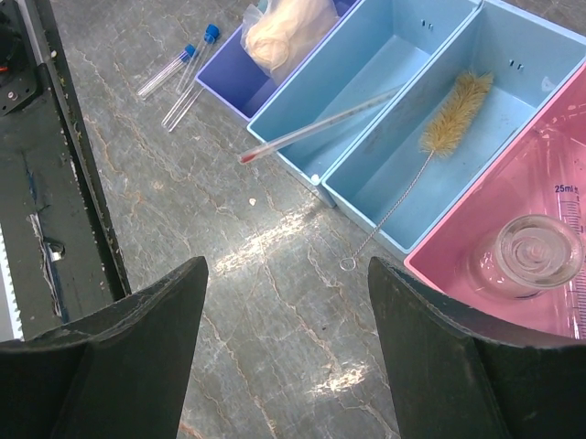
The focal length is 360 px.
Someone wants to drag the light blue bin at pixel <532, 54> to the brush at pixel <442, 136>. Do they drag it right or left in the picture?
Left.
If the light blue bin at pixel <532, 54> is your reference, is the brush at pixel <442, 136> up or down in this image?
Down.
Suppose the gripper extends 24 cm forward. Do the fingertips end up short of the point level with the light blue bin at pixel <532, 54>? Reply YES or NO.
NO.
